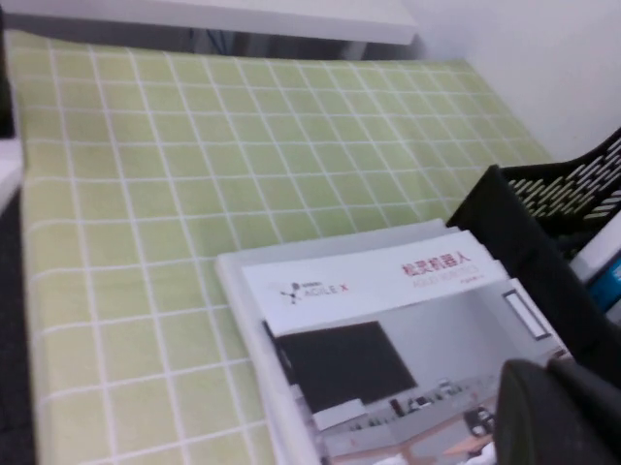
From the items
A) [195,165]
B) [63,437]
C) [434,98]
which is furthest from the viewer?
[434,98]

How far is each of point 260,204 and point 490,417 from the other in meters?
0.254

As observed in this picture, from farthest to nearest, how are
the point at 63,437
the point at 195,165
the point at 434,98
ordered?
the point at 434,98, the point at 195,165, the point at 63,437

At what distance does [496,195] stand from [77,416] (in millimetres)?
355

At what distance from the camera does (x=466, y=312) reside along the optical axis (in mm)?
424

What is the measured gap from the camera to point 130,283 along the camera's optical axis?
418mm

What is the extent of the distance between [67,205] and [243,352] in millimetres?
172

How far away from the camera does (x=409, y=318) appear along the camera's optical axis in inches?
15.78

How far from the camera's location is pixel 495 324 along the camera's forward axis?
0.428 metres

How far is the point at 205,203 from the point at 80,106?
0.466 ft

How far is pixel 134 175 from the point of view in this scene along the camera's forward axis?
484 millimetres

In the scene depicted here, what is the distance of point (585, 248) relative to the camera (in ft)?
1.502

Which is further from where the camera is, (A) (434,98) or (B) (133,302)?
(A) (434,98)

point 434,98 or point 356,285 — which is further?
point 434,98

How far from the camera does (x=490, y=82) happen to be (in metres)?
0.813

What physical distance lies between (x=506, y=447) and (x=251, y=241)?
0.386m

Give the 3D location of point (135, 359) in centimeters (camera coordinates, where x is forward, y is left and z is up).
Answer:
(38.2, 10.9, -7.9)

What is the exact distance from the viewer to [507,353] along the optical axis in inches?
16.33

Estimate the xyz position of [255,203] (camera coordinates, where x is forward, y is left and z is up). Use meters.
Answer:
(0.514, 0.041, 0.031)

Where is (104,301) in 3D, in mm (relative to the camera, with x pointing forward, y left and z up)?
(402, 135, -43)

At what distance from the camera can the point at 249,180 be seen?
530mm

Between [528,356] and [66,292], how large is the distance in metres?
0.323

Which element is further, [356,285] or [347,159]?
[347,159]
